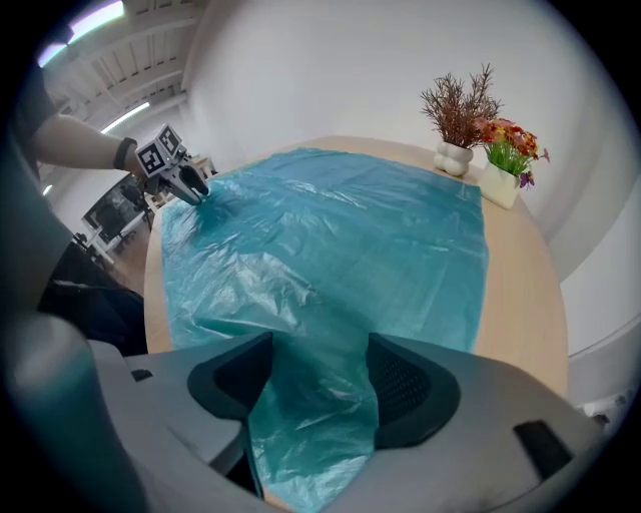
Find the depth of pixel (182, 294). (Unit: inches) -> Approximately 5.7 in
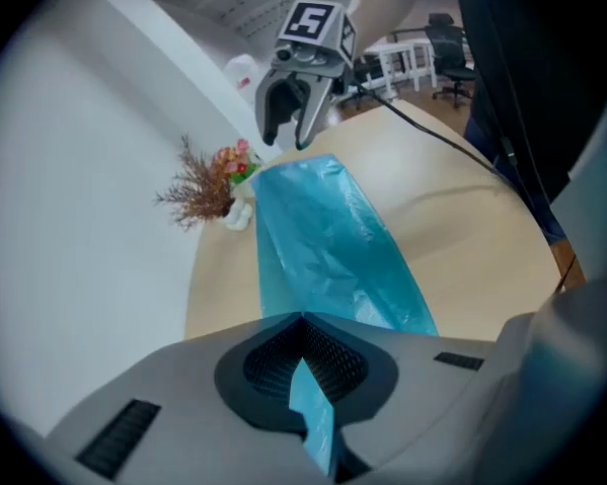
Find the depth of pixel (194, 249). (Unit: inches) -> Approximately 23.2 in
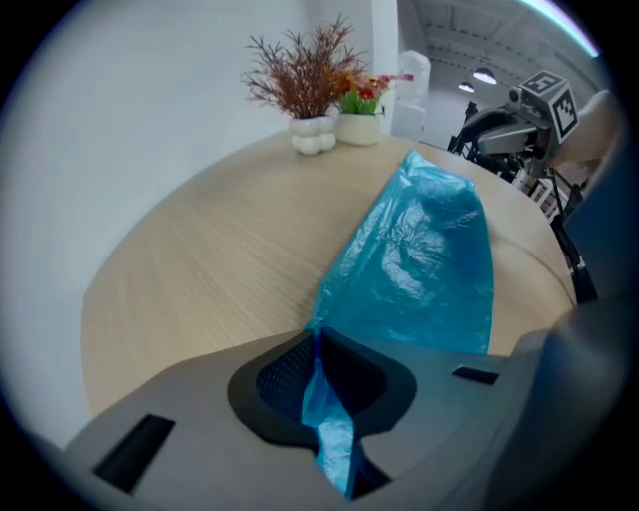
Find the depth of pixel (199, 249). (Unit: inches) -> Approximately 6.2 in
